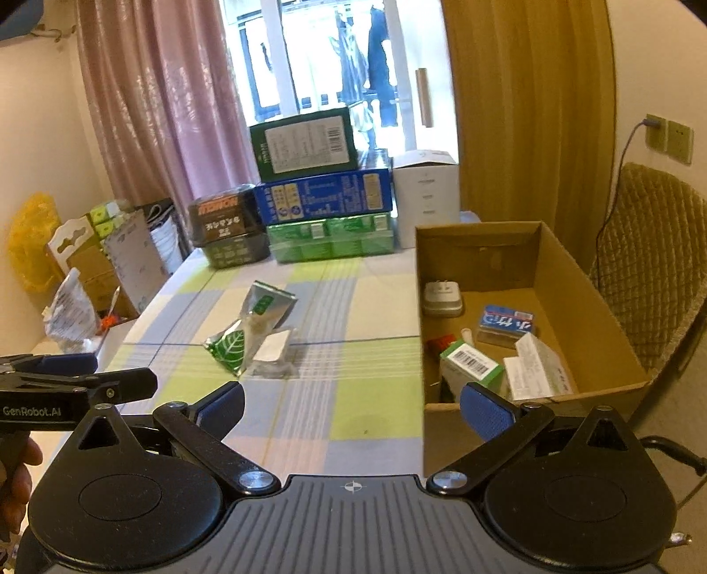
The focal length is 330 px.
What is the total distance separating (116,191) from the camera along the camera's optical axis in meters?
1.56

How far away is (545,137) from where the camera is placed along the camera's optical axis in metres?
0.66

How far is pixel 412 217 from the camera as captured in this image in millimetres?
639

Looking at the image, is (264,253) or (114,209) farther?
(114,209)

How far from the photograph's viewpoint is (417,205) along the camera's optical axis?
0.62 m

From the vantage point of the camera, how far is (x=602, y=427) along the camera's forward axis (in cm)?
6.7

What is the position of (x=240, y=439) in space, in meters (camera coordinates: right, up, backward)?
(-0.140, -0.168, -0.372)

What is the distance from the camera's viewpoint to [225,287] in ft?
2.23

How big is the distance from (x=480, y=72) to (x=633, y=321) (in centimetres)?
69.5

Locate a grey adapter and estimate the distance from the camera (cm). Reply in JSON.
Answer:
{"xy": [442, 299], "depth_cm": 49.0}

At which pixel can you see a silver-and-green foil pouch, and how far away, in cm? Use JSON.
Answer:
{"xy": [249, 329], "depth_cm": 49.9}

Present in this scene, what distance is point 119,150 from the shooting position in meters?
1.45

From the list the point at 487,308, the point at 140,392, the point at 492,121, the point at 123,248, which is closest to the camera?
the point at 140,392

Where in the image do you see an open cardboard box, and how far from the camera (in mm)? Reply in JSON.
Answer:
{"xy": [574, 283], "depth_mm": 349}

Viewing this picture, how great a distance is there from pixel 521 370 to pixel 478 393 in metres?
0.27

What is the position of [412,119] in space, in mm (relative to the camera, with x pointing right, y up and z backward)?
(283, 883, -1382)

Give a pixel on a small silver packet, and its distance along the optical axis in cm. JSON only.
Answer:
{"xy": [274, 353], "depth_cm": 44.9}

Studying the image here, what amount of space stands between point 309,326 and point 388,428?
0.23 metres

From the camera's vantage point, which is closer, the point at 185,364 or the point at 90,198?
the point at 185,364

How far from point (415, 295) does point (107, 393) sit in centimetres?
49.0

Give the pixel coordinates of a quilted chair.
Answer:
[654,265]

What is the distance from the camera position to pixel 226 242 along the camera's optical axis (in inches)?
27.12

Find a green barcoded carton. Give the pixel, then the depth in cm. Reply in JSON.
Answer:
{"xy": [472, 367], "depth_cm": 26.9}
